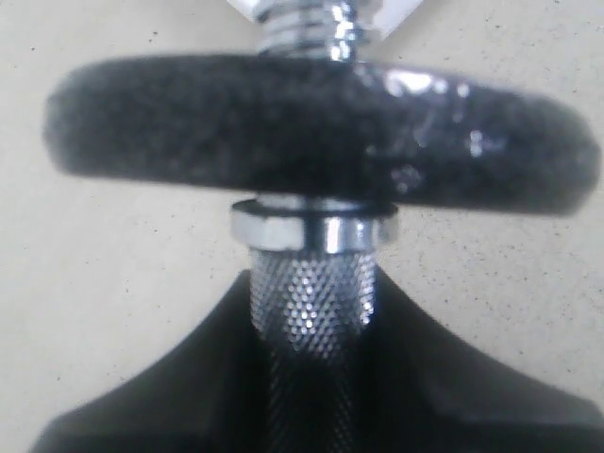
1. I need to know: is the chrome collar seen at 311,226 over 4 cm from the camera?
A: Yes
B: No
A
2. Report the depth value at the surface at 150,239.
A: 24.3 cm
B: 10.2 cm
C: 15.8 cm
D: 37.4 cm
A
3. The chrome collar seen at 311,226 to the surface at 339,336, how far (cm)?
2.3 cm
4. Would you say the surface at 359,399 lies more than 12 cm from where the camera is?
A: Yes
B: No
B
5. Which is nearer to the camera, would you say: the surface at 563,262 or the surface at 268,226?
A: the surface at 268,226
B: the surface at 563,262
A
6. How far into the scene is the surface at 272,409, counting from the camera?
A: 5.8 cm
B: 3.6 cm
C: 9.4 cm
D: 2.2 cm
C
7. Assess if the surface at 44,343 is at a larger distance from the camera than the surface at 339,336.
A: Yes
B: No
A
